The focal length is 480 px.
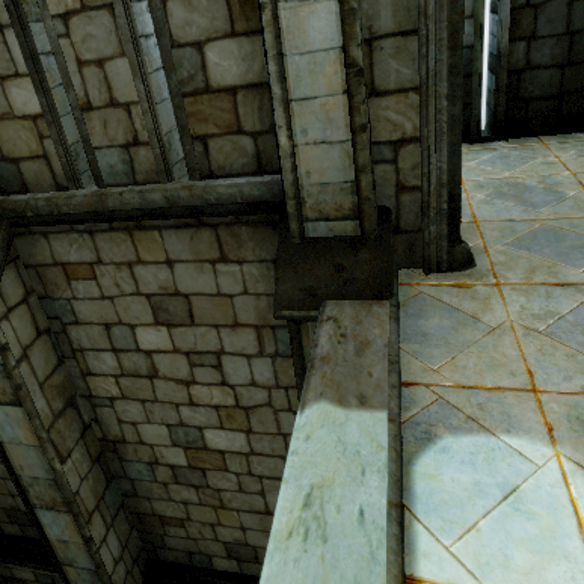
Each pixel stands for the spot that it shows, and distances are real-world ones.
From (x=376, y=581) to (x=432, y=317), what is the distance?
182cm

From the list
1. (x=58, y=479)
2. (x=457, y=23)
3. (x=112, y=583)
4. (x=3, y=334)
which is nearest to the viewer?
(x=457, y=23)

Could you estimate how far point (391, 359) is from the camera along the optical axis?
118 inches

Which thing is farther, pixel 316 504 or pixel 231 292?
pixel 231 292

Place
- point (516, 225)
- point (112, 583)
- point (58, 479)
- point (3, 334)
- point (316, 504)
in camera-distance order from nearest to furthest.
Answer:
point (316, 504) < point (516, 225) < point (3, 334) < point (58, 479) < point (112, 583)

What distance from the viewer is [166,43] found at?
137 inches

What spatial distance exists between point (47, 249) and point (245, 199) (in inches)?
91.1

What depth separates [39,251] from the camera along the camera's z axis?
481 centimetres

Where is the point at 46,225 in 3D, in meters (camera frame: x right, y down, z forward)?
(-2.42, -0.66, 4.53)

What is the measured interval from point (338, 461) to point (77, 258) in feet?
11.6

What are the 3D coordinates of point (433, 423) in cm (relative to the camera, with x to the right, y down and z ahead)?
(73, 66, 268)

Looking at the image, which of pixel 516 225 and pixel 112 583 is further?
pixel 112 583

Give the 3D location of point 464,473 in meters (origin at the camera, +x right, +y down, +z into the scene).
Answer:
(0.79, 0.82, 2.43)

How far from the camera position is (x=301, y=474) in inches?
94.7

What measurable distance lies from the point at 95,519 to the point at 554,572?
5.88m

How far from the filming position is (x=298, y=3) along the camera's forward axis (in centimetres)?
286

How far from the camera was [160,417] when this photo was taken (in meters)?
5.88

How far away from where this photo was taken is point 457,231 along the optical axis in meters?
3.79

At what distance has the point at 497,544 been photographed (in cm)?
215

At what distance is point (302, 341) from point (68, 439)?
3.57 meters

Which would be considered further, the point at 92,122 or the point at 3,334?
the point at 3,334

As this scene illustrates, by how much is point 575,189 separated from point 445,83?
246 cm

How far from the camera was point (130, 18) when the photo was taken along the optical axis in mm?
3457
